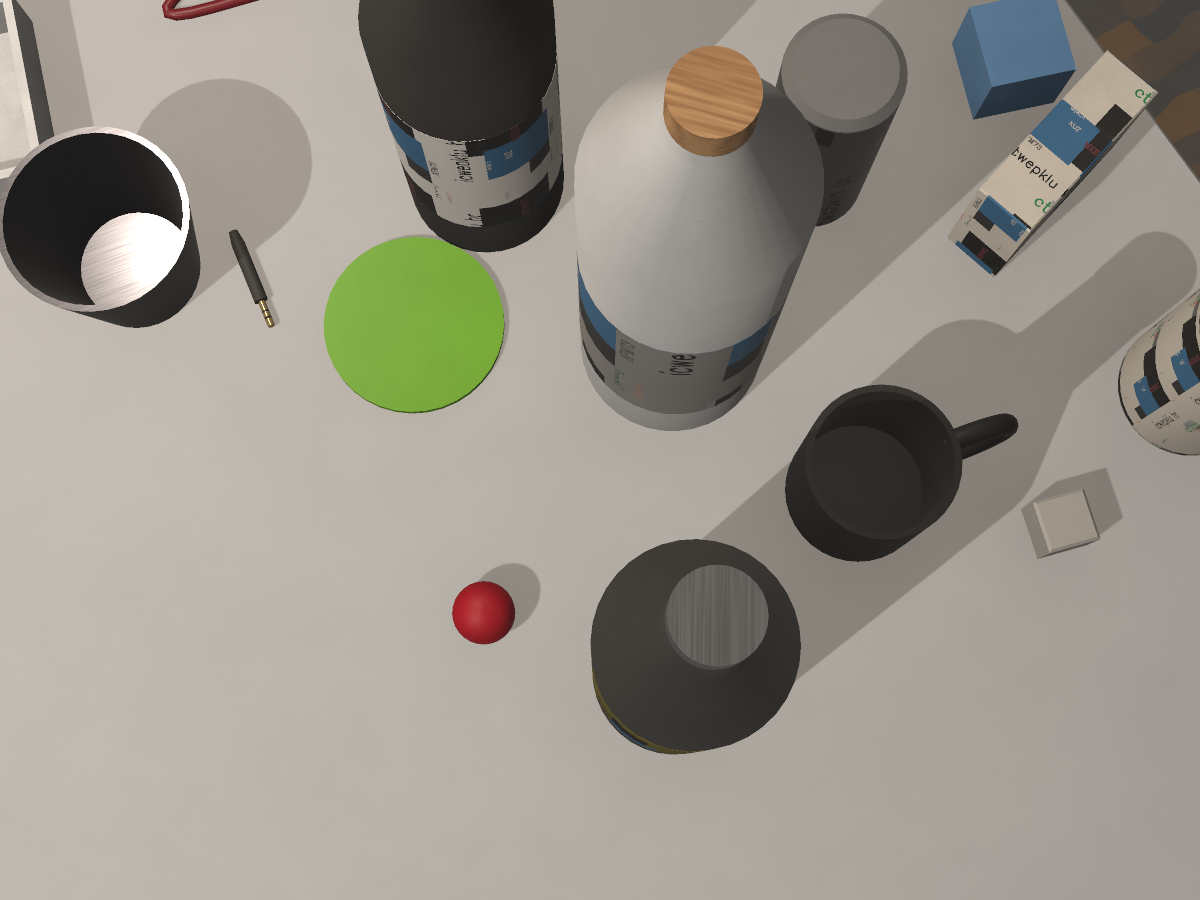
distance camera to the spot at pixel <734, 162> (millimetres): 541
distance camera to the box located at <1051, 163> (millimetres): 766
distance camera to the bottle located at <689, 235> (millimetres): 565
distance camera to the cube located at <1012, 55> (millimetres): 809
